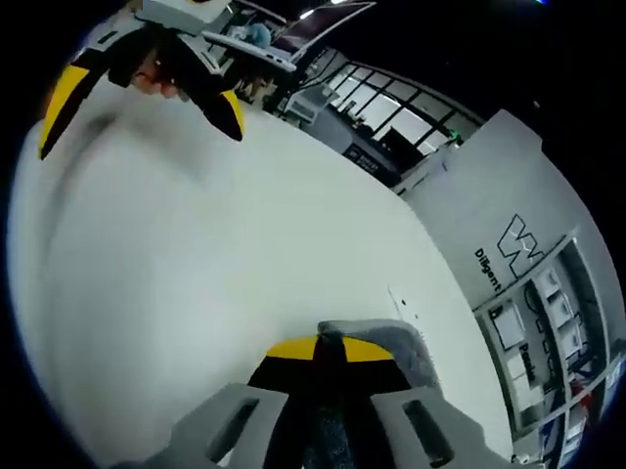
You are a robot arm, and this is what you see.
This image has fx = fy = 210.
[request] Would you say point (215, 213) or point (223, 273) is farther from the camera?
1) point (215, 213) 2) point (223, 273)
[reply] 1
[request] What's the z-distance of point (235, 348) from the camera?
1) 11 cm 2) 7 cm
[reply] 1
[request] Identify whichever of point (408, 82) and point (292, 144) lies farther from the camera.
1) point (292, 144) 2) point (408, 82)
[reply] 2
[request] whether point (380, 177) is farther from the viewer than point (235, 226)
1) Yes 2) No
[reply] 1
